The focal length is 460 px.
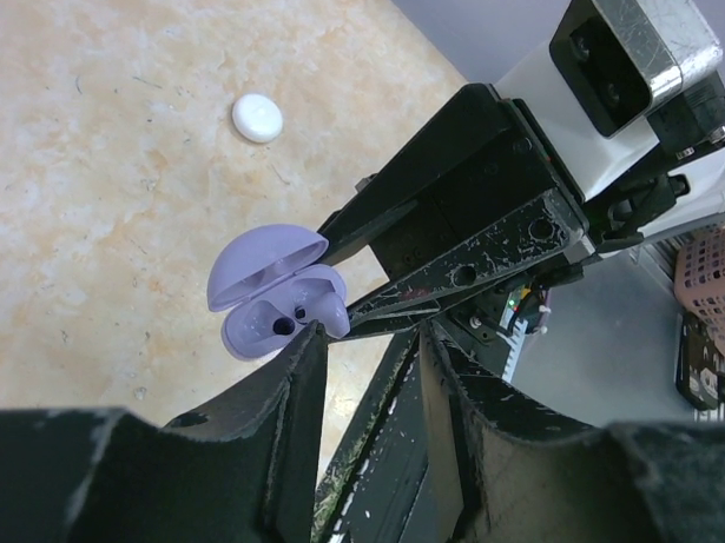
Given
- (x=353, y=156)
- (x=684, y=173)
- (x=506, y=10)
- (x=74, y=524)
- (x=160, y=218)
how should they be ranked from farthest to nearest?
1. (x=506, y=10)
2. (x=353, y=156)
3. (x=160, y=218)
4. (x=684, y=173)
5. (x=74, y=524)

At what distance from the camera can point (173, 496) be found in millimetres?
43

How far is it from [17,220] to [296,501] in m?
0.35

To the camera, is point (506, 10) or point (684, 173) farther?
point (506, 10)

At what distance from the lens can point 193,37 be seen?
1.498 ft

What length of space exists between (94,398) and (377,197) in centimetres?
27.3

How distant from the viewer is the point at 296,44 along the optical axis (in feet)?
1.72

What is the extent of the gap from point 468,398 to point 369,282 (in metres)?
0.40

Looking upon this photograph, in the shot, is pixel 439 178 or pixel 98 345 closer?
pixel 439 178

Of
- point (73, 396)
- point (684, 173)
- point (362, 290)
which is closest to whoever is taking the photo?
point (684, 173)

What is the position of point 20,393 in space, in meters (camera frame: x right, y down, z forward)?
(-0.227, 0.082, 0.307)

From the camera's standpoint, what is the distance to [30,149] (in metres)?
0.35

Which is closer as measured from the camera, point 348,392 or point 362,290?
point 348,392

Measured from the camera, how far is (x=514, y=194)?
0.582ft

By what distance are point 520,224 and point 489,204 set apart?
0.078ft

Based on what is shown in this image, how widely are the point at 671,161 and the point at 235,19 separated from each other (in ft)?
1.47

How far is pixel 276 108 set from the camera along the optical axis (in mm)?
461

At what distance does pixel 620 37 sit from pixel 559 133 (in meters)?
0.05

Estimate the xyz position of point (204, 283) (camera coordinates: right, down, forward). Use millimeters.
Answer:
(-134, 10, 392)

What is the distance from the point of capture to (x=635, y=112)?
0.449 feet

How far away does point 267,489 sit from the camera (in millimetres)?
65

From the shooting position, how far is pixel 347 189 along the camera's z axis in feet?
1.64

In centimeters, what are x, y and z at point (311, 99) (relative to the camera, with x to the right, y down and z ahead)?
(-5.6, -19.1, 51.1)
